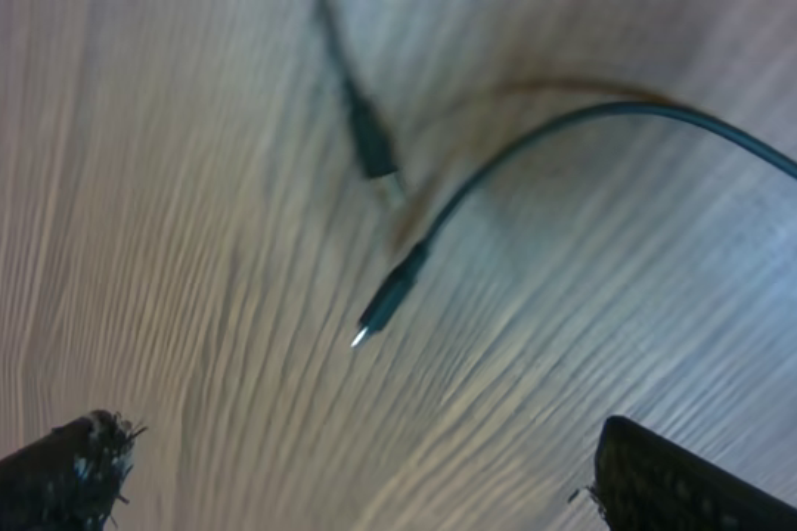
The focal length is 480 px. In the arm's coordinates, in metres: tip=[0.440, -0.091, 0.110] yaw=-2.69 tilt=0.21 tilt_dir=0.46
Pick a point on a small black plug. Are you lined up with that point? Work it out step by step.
Small black plug: at (397, 285)
Spot straight below the gripper: (425, 234)
Offset right in the image ≈ -0.011 m
Offset up in the image ≈ -0.025 m
Image right, in the arm's axes = (cos(yaw), sin(yaw)) = (cos(-2.69), sin(-2.69)) = (-0.900, -0.436)
Image up, in the arm's axes = (-sin(yaw), cos(yaw)) = (0.436, -0.900)
Move = offset right × image right + offset up × image up = -0.011 × (-0.900, -0.436) + (-0.025) × (0.436, -0.900) = (-0.001, 0.027) m
Target = tip + move = (0.440, -0.091) + (-0.001, 0.027) = (0.439, -0.064) m
Length of the move = √((-0.001)² + 0.027²) = 0.027 m
Lined up (within 0.02 m)? 0.027 ≥ 0.02, so no
